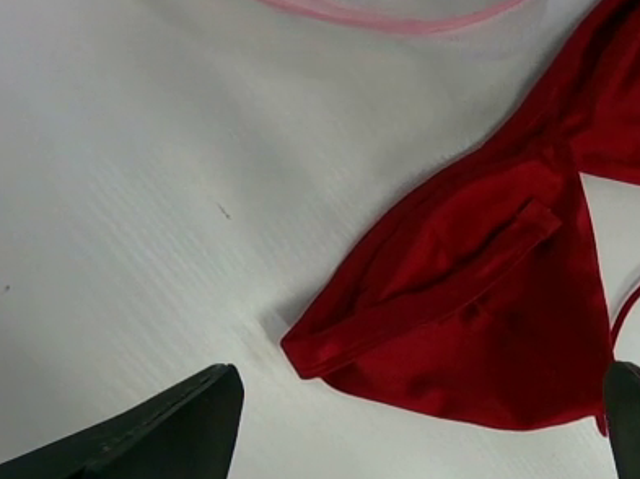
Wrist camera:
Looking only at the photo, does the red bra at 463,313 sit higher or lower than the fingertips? Higher
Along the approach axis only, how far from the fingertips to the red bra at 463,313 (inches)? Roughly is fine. About 4in
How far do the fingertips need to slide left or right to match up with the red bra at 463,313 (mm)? Right: 21mm
